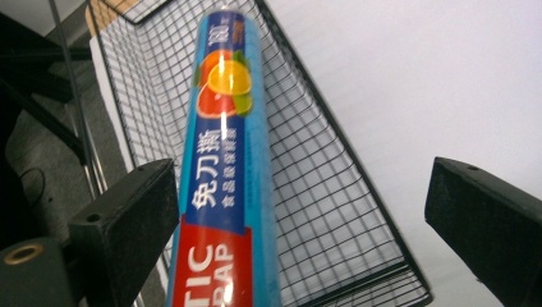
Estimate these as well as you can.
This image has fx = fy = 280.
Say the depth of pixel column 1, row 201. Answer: Approx. 43 inches
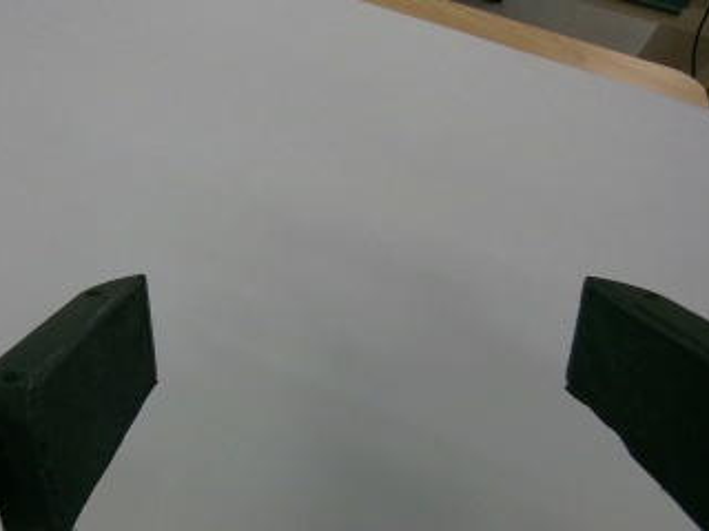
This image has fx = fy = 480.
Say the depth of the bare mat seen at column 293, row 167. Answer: Approx. 8 inches
